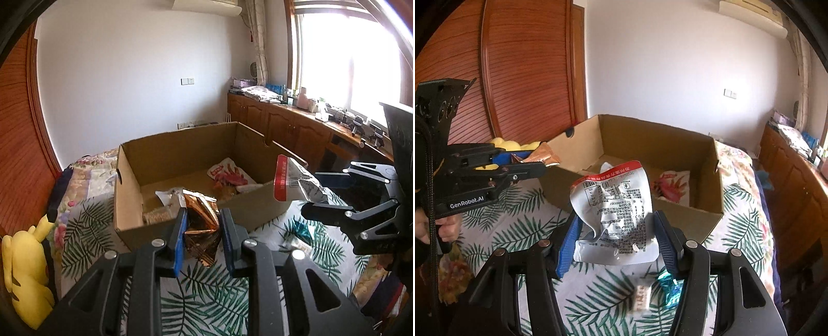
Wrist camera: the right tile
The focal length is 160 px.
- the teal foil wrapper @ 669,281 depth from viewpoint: 175 millimeters
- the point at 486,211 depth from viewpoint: 279 millimeters
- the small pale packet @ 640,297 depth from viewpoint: 163 millimeters
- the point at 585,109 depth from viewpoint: 2251 millimeters
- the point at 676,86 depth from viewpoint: 1624 millimeters
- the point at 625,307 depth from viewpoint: 160 millimeters
